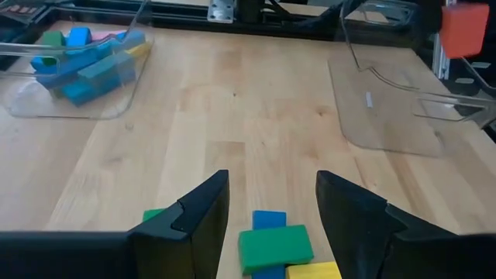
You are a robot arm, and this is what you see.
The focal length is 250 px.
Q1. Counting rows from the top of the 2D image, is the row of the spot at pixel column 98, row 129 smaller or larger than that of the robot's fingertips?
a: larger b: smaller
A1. b

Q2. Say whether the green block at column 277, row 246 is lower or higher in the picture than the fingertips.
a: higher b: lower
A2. b

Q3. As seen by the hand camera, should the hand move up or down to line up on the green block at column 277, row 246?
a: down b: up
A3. a

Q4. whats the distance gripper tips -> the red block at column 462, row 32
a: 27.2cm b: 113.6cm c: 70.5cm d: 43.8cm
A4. a

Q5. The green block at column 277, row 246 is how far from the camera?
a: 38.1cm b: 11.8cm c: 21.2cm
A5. c

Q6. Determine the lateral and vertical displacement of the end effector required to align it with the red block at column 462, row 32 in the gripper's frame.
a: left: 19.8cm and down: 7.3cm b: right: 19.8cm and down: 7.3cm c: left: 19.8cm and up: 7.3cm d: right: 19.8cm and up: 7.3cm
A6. d

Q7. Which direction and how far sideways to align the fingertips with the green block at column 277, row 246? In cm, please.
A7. right: 1.3cm

